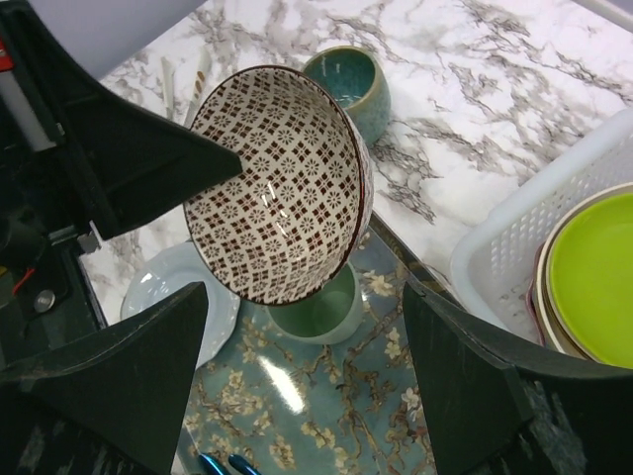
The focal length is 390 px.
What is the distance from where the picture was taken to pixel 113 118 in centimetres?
17.8

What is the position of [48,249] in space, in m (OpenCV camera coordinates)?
(-0.372, 0.014, 0.528)

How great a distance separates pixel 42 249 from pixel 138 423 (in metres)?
0.550

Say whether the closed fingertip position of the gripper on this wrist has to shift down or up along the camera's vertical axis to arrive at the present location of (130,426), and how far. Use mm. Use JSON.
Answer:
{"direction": "down", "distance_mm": 23}

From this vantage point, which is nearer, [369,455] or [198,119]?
[198,119]

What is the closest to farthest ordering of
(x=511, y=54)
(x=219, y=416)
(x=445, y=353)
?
1. (x=445, y=353)
2. (x=219, y=416)
3. (x=511, y=54)

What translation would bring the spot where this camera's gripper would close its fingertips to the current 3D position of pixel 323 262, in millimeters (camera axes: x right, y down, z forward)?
(9, -7, 60)

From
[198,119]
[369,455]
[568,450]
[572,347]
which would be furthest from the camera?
[369,455]

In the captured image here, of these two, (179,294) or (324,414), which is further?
(324,414)

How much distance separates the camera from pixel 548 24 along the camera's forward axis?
0.476m

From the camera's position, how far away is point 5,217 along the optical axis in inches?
19.21

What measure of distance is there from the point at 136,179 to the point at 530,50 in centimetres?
48.7

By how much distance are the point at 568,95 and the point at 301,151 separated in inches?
14.79

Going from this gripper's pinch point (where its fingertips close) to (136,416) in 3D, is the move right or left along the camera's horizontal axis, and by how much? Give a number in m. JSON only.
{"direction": "left", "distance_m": 0.037}

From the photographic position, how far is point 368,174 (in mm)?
173

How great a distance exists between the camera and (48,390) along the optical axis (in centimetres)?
6.2

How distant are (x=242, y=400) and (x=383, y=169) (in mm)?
297

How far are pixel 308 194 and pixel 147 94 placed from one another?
494 millimetres

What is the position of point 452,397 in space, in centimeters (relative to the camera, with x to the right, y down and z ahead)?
(3.2, 3.8, 9.3)

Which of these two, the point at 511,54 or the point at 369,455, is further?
the point at 511,54

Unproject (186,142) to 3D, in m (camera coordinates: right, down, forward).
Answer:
(-0.070, -0.051, 0.205)

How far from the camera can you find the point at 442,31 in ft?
1.674

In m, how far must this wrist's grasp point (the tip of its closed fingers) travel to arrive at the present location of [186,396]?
0.054

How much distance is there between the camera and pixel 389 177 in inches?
17.83

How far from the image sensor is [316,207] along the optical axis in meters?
0.232

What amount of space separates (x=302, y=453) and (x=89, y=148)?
0.321 m

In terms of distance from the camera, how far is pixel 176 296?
125mm
